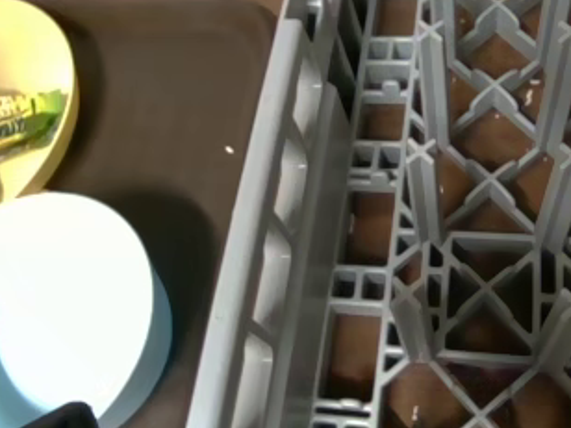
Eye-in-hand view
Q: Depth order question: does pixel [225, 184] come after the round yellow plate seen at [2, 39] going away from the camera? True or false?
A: false
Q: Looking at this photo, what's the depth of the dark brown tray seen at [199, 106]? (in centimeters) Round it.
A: 36cm
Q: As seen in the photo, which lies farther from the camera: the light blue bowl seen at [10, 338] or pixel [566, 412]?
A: the light blue bowl seen at [10, 338]
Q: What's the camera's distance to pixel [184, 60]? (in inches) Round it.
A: 15in
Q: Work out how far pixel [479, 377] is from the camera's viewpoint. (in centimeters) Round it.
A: 25cm
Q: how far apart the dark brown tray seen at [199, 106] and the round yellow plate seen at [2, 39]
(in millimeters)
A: 141mm
